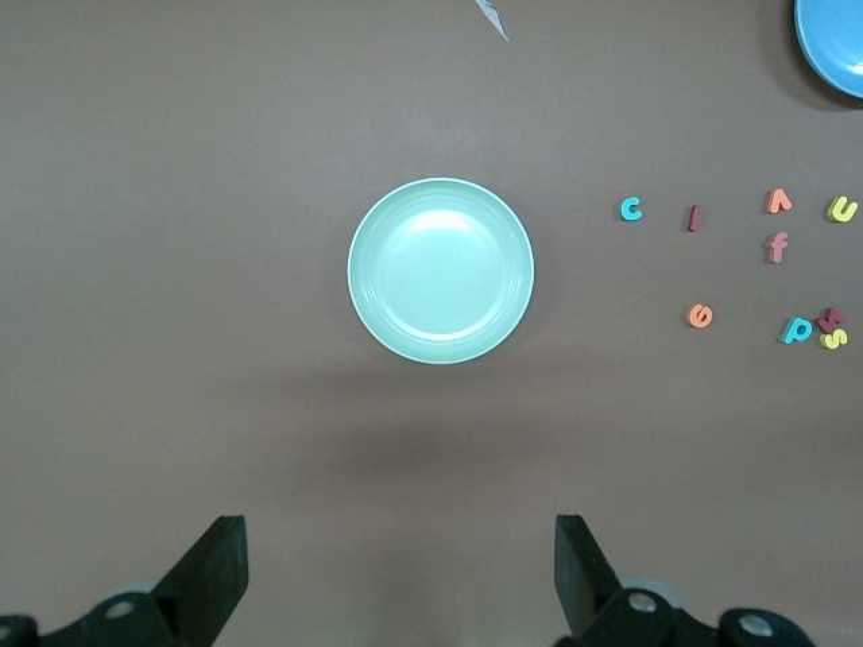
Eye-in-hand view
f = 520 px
You're looking through the wrist camera. How would you move to aim straight at the mint-green plate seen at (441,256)? Report lengths in metres. A rough figure will do.
Translate 0.02 m to the right and 0.11 m up.
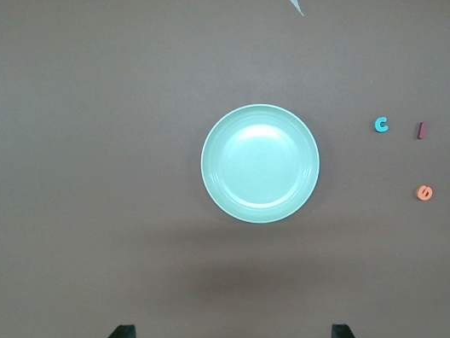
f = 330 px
You're looking through the wrist camera. How would you move to aim straight at the mint-green plate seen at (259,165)? Report lengths in metres. A rough figure will do.
Translate 0.02 m to the right and 0.10 m up.
